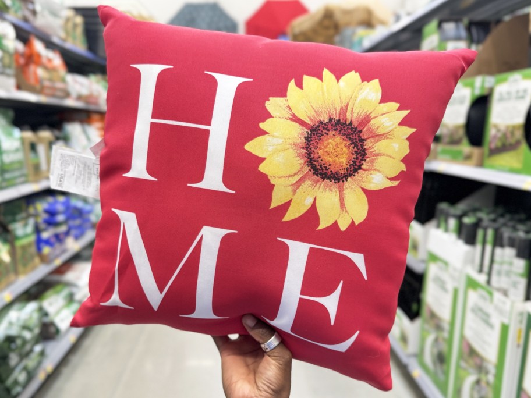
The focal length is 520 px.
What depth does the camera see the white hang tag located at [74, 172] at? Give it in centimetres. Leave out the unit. 68.5
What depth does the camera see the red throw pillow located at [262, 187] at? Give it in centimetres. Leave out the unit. 57.9
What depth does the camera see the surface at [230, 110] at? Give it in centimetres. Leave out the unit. 58.3
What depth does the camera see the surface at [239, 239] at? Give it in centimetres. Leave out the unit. 58.7
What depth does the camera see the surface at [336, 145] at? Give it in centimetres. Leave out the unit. 57.6
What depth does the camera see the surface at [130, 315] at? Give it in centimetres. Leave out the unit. 63.8
